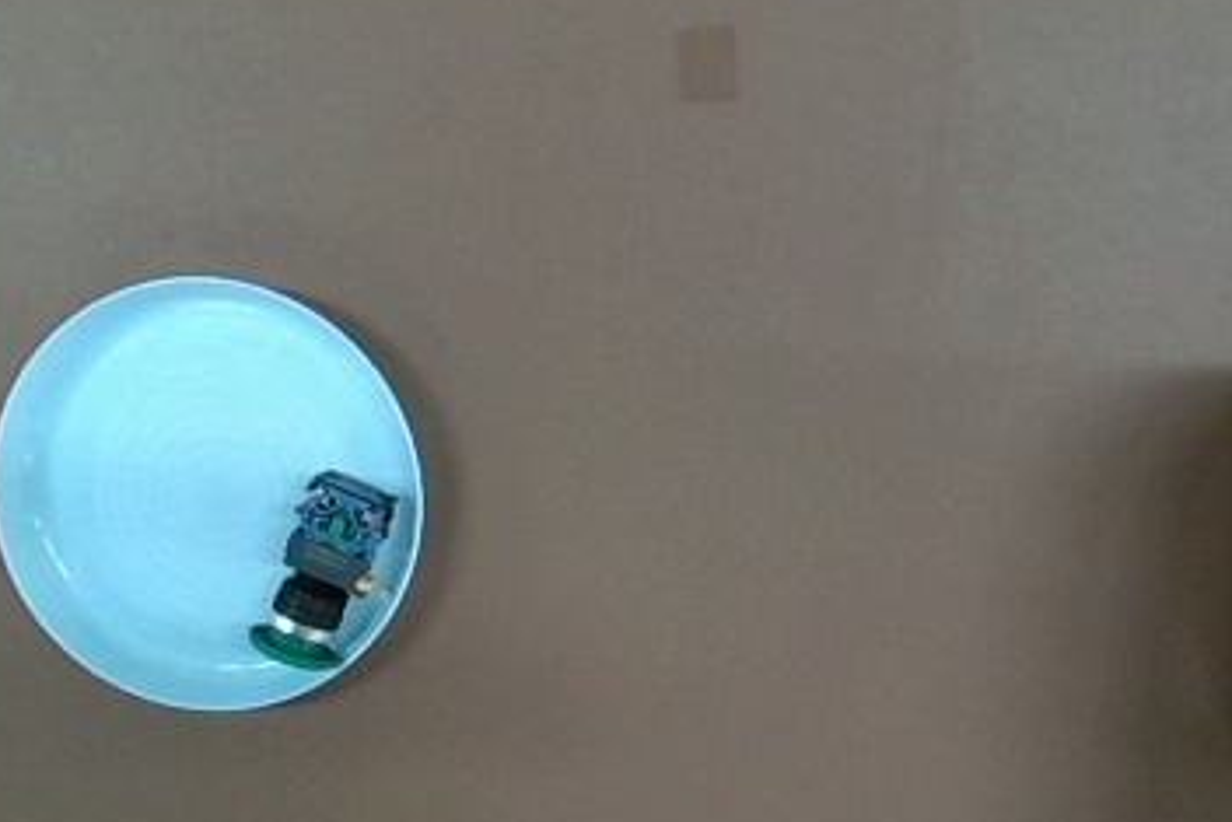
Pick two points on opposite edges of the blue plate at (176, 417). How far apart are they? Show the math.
True size ≈ 18.4 cm
Edge pixels: (206, 278), (206, 708)
Size in the image = 708 − 278 = 430 px
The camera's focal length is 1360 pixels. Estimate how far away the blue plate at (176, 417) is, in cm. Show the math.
Distance from the camera = focal length × true size ÷ size in the image = 1360 × 18.4 ÷ 430 = 58.2 cm
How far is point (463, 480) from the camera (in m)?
0.58
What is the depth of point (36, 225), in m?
0.58
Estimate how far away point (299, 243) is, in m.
0.57
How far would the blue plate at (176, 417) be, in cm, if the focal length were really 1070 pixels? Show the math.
Distance from the camera = focal length × true size ÷ size in the image = 1070 × 18.4 ÷ 430 = 45.8 cm
